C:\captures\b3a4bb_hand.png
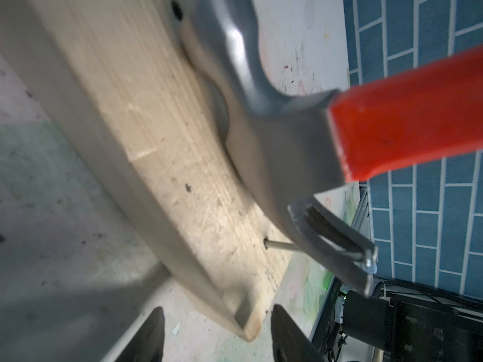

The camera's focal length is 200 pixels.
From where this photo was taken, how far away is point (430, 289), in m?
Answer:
Point (430, 289) sits about 0.569 m away.
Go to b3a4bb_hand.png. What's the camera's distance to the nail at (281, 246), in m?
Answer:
I'd estimate 0.109 m.
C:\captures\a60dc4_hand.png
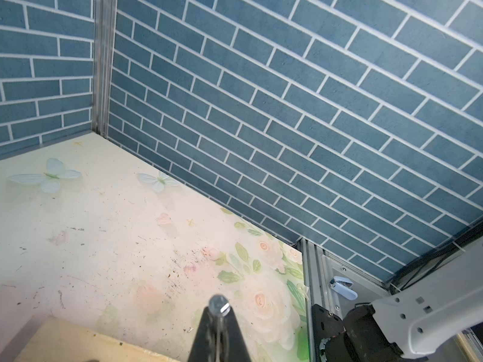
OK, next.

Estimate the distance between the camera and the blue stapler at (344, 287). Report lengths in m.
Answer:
Roughly 0.530 m.
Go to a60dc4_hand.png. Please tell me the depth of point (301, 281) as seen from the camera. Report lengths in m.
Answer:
Point (301, 281) sits about 0.512 m away.
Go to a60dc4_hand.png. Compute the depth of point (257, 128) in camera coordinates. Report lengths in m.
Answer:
I'd estimate 0.544 m.
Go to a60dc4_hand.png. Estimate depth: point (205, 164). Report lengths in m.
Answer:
0.614 m from the camera.
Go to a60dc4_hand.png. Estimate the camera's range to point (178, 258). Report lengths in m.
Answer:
Depth: 0.388 m.
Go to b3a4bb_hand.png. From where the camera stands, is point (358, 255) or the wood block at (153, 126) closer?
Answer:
The wood block at (153, 126) is nearer the lens.
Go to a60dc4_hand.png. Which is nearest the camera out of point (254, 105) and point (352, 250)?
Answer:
Going with point (254, 105).
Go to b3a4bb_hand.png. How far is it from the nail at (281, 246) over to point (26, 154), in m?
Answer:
0.114 m or so.
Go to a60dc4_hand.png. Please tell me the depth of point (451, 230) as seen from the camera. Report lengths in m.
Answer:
Estimated at 0.567 m.
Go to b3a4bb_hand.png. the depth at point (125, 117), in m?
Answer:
Roughly 0.054 m.
